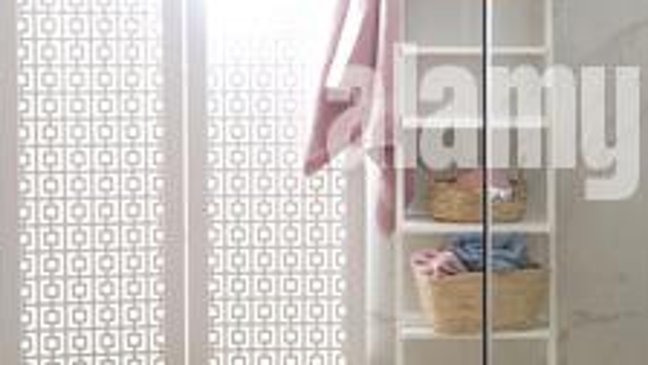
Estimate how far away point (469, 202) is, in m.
4.070
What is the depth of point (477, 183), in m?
3.861
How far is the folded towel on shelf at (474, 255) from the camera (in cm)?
389.1
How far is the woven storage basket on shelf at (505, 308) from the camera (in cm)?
408.2
